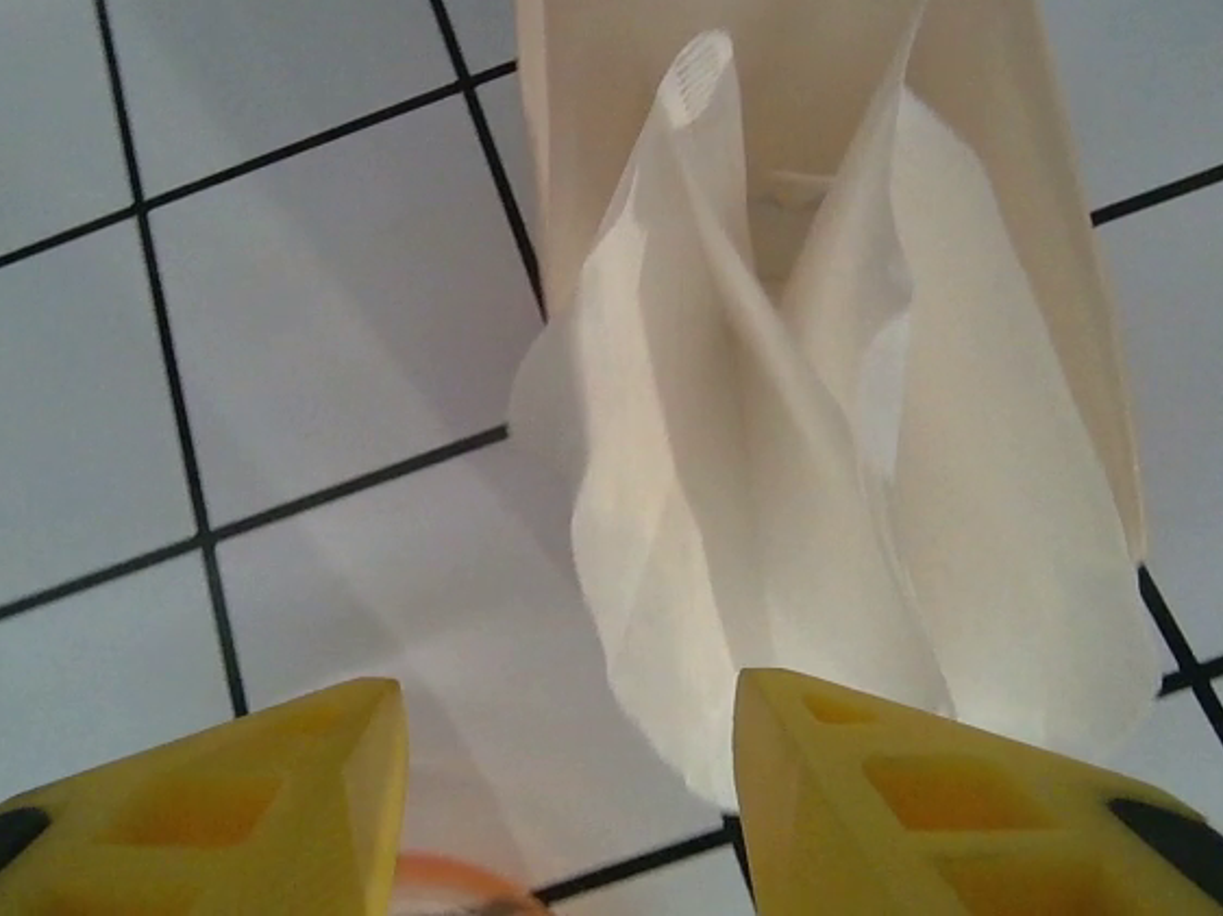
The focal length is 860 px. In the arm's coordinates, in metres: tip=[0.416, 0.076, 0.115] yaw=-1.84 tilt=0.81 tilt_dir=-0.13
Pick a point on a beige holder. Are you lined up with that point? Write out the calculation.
Beige holder: pixel (821, 381)
Spot straight below the gripper: (634, 711)
Error right in the picture ≈ 0.031 m
Error up in the picture ≈ 0.037 m
Picture right, in the arm's axes = (cos(yaw), sin(yaw)) = (cos(-1.84), sin(-1.84)) = (-0.266, -0.964)
Picture up, in the arm's axes = (-sin(yaw), cos(yaw)) = (0.964, -0.266)
Move = error right × picture right + error up × picture up = 0.031 × (-0.266, -0.964) + 0.037 × (0.964, -0.266) = (0.027, -0.040) m
Target = tip + move = (0.416, 0.076) + (0.027, -0.040) = (0.443, 0.036) m
Distance to move = √(0.027² + (-0.040)²) = 0.048 m
Lined up (within 0.02 m)? 0.048 ≥ 0.02, so no
